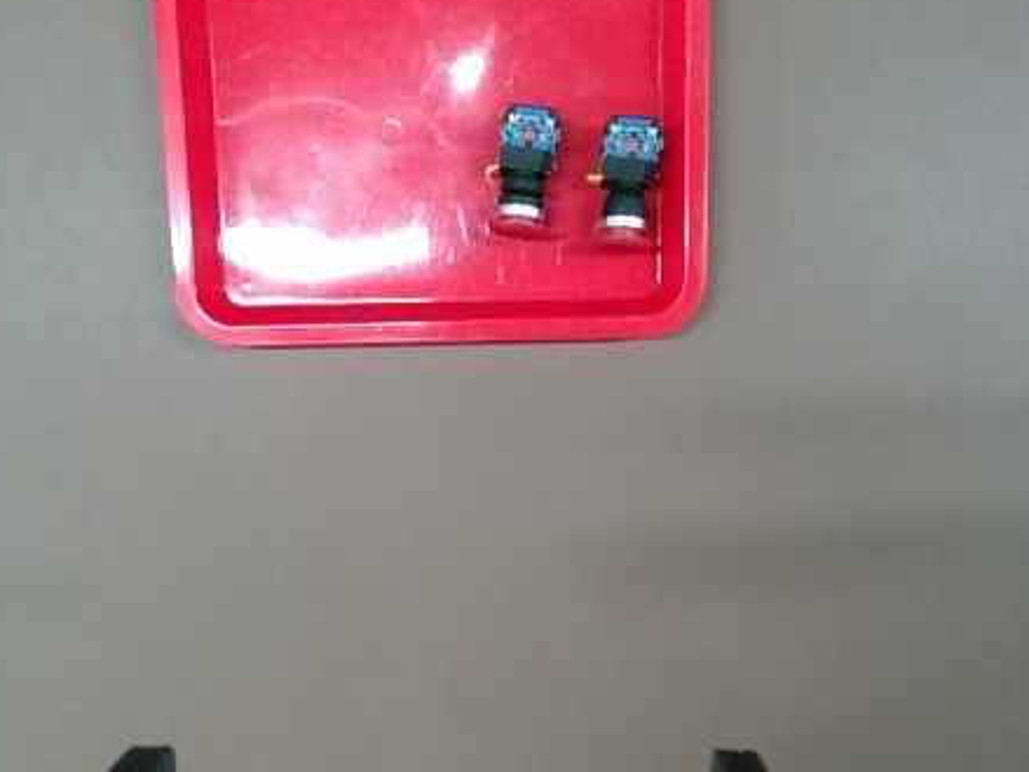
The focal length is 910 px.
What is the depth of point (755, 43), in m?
0.567
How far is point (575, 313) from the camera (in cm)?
57.7
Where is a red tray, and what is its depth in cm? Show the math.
Pixel: (334, 127)
Endpoints: (162, 118), (709, 118)
Size in pixels = 709 − 162 = 547 px
Actual size ≈ 33.6 cm
Distance from the camera = focal length × actual size / size in pixels = 910 × 33.6 / 547 = 55.9 cm
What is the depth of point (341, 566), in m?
0.631
